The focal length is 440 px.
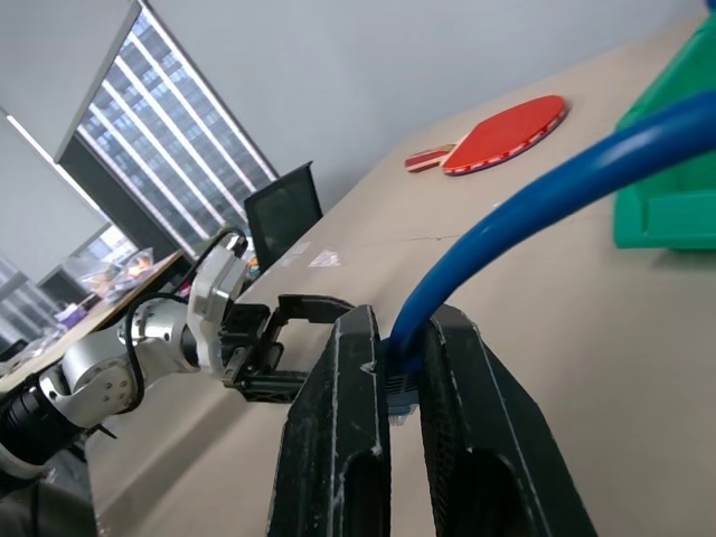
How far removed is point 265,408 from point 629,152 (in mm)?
341

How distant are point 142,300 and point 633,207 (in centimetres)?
36.7

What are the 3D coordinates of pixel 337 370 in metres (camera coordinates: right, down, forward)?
(-0.002, 0.015, 0.070)

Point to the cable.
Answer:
[526,190]

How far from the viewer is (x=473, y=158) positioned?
521 millimetres

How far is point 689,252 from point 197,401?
433 mm

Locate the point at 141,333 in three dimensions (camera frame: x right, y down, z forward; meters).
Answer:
(-0.170, 0.050, 0.363)

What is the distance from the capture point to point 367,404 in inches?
2.49

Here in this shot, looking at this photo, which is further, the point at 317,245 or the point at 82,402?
the point at 317,245

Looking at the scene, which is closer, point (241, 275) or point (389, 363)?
point (389, 363)

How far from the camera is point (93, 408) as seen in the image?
349mm

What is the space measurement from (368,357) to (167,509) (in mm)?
330

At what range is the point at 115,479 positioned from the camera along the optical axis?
425mm

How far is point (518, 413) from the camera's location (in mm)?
63

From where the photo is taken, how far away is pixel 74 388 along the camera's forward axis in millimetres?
335

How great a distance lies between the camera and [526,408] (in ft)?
0.21

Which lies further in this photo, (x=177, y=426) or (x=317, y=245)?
(x=317, y=245)

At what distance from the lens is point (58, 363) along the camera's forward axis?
0.36 m
